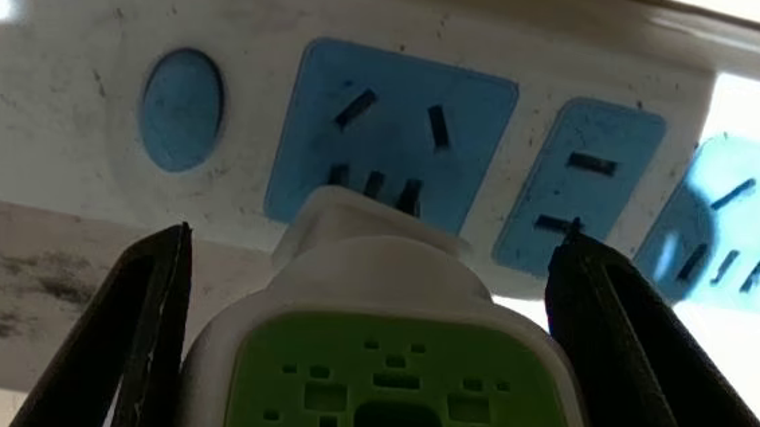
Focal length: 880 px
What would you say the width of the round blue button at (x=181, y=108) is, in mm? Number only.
14
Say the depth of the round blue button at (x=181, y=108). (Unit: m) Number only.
0.144
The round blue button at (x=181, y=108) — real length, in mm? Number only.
21
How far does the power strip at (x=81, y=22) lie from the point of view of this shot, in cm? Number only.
13.8
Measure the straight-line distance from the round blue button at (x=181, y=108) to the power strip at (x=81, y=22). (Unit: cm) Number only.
2.1
